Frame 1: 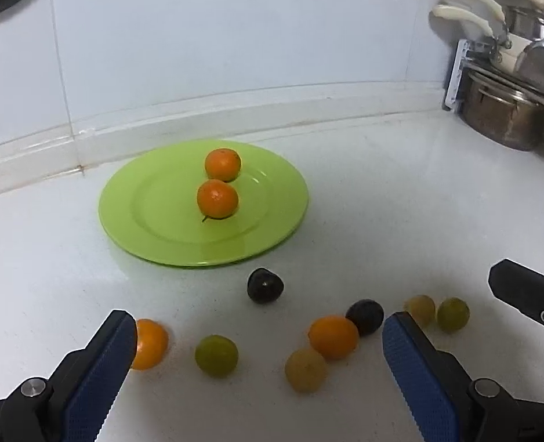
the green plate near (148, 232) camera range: 0.32 m
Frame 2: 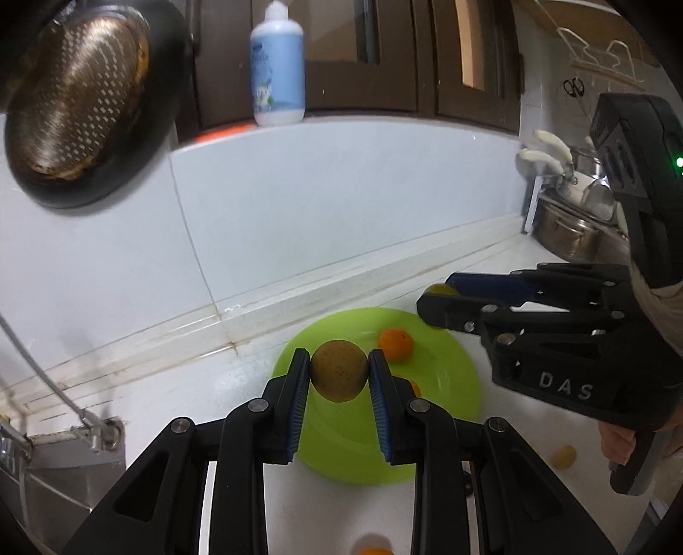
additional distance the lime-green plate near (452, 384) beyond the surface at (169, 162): 0.06 m
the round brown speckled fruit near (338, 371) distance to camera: 0.11 m
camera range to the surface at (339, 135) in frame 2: 0.26 m
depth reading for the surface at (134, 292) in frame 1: 0.28 m
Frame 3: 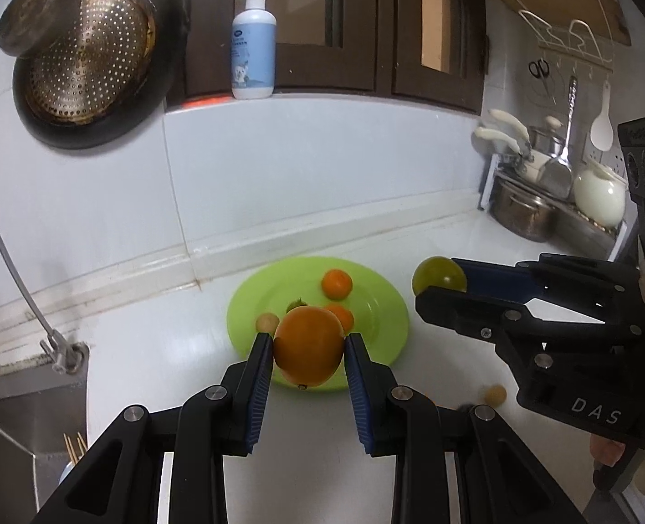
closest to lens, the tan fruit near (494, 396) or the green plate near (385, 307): the tan fruit
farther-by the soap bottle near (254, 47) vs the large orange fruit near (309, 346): 0.16 m
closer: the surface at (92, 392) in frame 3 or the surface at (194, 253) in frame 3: the surface at (92, 392) in frame 3
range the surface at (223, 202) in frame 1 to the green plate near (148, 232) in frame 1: 0.08 m
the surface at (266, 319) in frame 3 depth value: 0.30 m
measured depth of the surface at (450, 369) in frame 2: 0.26 m
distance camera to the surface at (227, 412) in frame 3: 0.07 m
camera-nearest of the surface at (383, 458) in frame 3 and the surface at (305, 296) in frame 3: the surface at (383, 458) in frame 3
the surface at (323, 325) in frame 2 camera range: 0.32 m
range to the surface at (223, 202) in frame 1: 0.34 m
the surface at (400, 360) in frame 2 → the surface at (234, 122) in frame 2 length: 0.34 m
